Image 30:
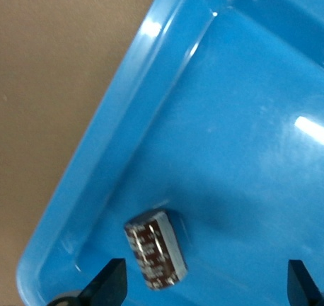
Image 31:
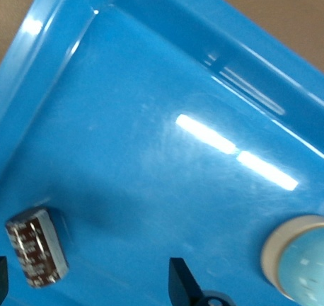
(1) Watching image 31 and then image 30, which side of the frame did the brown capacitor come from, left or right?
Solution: left
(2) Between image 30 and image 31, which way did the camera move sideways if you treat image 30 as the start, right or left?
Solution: right
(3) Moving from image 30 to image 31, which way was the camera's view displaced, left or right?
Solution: right
